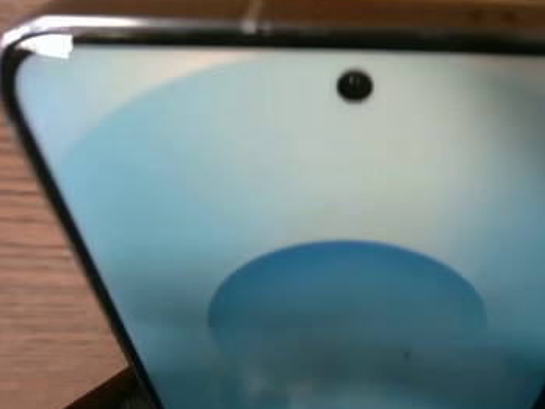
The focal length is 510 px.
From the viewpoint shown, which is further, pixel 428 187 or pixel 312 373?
pixel 312 373

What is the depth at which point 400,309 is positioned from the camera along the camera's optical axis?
68mm

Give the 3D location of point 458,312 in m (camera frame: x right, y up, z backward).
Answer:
(0.026, -0.015, -0.067)

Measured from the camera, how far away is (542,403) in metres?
0.078

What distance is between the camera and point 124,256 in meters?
0.069

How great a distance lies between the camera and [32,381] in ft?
0.433

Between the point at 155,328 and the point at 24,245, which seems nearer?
the point at 155,328

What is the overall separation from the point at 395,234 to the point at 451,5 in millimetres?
42

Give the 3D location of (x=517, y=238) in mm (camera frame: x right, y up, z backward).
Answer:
(30, -4, -58)

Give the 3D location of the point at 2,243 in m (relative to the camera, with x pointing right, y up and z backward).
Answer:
(-0.054, -0.008, -0.112)

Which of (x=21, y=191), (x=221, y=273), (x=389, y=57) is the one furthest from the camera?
(x=21, y=191)

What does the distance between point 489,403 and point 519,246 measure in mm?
35

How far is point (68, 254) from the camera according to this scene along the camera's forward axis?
11.2 centimetres

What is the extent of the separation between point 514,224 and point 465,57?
21 mm

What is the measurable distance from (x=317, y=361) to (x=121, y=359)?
0.211ft

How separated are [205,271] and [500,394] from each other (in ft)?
0.166

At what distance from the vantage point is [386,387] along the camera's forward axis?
7.9cm

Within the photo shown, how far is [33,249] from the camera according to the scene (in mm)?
112

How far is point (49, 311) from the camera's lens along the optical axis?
0.120 metres

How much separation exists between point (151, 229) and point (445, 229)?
36mm

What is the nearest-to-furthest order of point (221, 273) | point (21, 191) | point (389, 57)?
point (389, 57), point (221, 273), point (21, 191)

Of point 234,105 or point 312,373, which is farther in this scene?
point 312,373

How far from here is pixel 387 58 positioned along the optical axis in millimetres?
48
